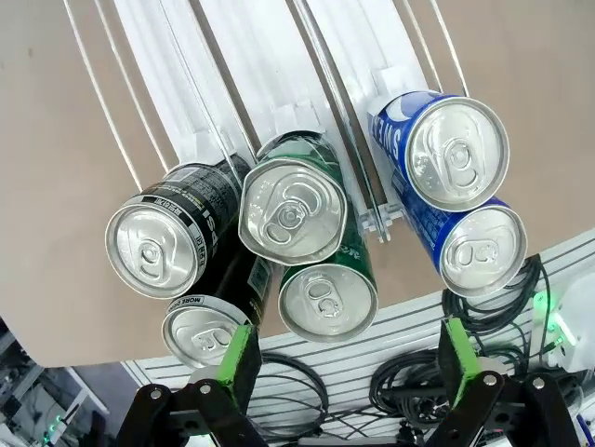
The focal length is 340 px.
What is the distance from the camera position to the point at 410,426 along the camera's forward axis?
0.567 meters

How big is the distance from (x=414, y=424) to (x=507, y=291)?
0.313 metres

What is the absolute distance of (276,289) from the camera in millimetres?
336

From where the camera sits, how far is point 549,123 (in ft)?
0.801

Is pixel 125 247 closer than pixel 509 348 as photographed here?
Yes

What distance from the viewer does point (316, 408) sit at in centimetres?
60.7

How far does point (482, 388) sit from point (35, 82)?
44.0 cm

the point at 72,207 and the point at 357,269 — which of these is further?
the point at 72,207

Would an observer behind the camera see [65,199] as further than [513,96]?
Yes

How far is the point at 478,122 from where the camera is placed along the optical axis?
0.129 metres

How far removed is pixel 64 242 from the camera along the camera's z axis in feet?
1.120

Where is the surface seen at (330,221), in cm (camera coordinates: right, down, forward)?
(1.5, -0.3, 14.9)

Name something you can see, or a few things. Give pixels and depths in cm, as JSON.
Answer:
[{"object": "green cans", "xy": [292, 209], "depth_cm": 14.8}]

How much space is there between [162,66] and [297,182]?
0.645 ft

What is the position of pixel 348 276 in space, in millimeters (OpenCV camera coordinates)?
(25, 24, 163)

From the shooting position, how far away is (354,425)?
0.621 m

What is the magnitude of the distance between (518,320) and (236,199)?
55.0cm

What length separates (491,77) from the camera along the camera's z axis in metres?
0.238
